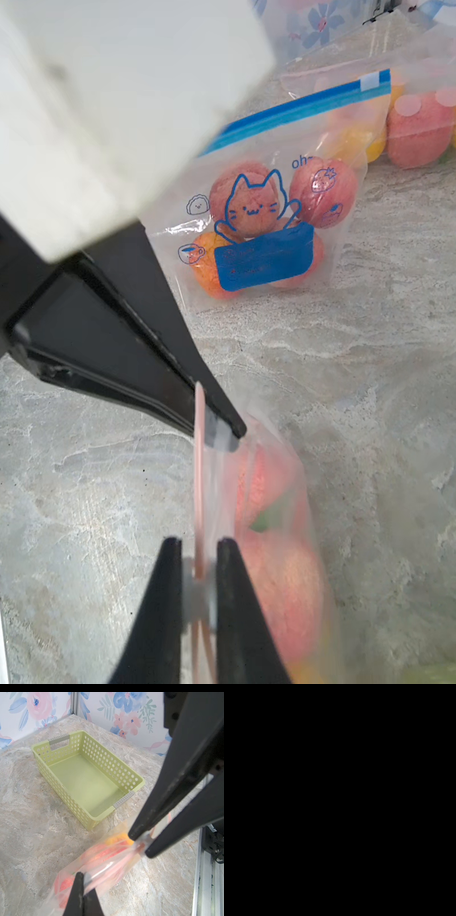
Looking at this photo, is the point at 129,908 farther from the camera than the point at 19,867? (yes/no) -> Yes.
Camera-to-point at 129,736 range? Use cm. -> 70.6 cm.
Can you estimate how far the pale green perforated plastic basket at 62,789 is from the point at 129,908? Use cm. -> 29.9 cm.
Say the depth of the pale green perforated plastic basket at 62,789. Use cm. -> 31.5 cm.
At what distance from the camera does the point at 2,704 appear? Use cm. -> 36.1 cm.
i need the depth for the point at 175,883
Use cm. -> 34.6 cm.
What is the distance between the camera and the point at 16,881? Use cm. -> 22.4 cm.
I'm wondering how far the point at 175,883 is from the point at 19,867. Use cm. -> 37.0 cm.
